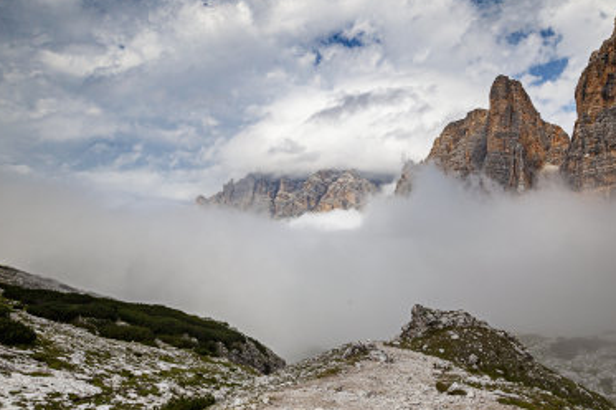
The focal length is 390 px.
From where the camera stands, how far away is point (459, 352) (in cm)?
3689

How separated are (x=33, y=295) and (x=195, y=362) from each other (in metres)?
19.3

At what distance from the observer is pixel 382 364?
29725 millimetres

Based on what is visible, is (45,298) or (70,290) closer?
(45,298)

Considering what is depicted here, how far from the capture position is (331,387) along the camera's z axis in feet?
72.5

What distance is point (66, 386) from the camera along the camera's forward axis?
19862 mm

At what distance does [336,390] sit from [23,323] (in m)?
21.5

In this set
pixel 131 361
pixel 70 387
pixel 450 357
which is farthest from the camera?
pixel 450 357

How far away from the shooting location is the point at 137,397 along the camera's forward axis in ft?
68.1

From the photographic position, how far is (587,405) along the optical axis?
2966 cm

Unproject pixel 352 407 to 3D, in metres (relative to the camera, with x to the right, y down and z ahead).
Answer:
(2.23, 9.39, 17.71)

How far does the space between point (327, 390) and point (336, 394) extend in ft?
3.12

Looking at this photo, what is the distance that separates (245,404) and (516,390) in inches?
680

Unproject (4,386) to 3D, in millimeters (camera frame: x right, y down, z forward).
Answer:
(-12439, 7660, 17835)

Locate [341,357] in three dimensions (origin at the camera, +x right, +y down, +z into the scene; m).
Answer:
(3.24, 13.50, 33.82)

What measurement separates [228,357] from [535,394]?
30.0m

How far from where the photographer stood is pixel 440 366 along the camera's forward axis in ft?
100

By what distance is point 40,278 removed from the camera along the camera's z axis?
63508mm

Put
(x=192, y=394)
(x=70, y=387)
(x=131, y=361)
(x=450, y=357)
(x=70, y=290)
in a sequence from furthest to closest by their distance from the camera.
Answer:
1. (x=70, y=290)
2. (x=450, y=357)
3. (x=131, y=361)
4. (x=192, y=394)
5. (x=70, y=387)

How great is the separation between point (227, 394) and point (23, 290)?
28269 millimetres

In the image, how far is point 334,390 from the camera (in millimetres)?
21232

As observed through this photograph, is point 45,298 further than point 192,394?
Yes

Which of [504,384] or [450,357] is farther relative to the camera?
[450,357]
